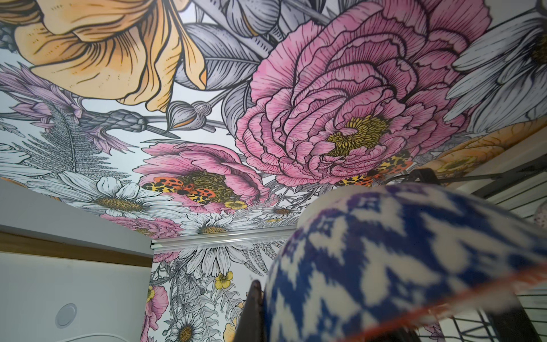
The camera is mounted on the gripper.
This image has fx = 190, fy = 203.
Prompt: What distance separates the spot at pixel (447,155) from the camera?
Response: Close to 37.7 cm.

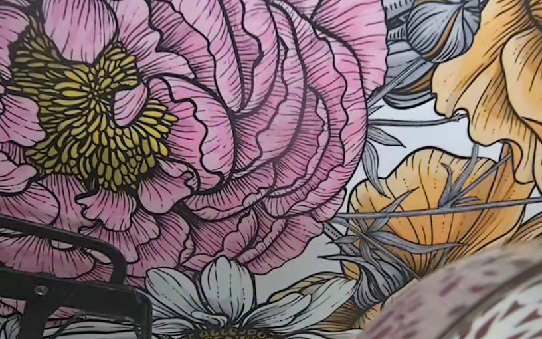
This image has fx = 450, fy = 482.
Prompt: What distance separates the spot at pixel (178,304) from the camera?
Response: Close to 36.2 cm.

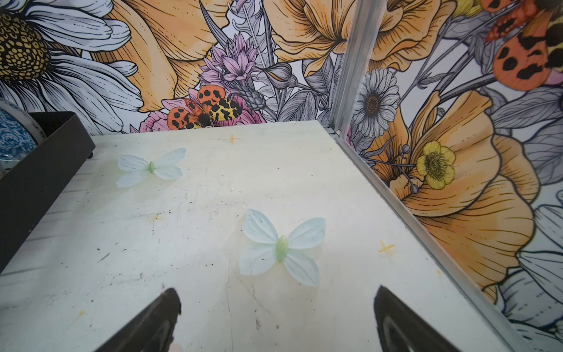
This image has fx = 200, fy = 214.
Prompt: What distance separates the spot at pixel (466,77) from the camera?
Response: Close to 24.2 cm.

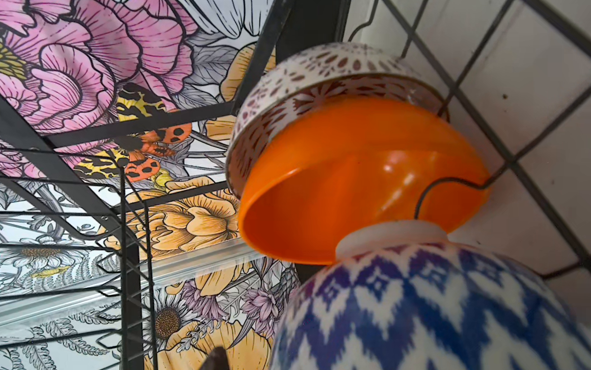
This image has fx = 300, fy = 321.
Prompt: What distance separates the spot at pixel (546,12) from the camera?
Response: Close to 9.7 cm.

